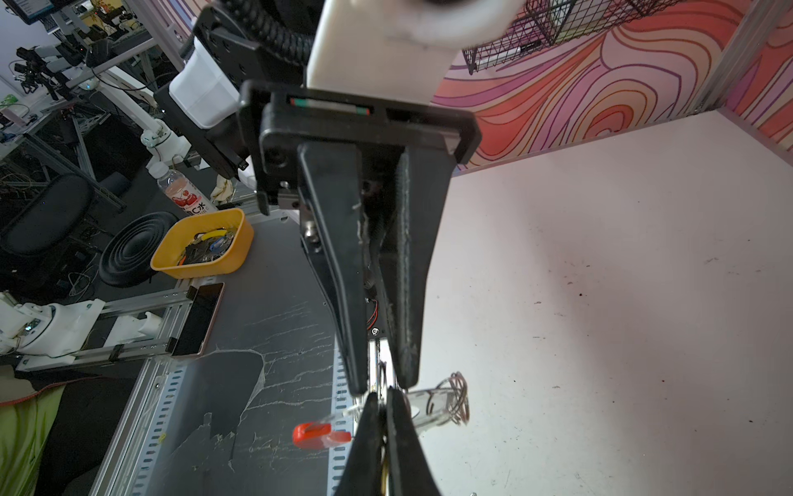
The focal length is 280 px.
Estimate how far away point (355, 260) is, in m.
0.094
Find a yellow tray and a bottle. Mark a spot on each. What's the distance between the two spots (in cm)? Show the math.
Yellow tray: pixel (205, 222), depth ≈ 76.1 cm
Bottle: pixel (180, 190), depth ≈ 73.6 cm
Difference across the image ≈ 9.4 cm
Depth difference = 76.1 - 73.6 = 2.5 cm
Total distance = √(difference across the image² + depth difference²) = √(9.4² + 2.5²) = 9.7 cm
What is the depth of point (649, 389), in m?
0.373
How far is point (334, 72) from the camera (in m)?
0.098
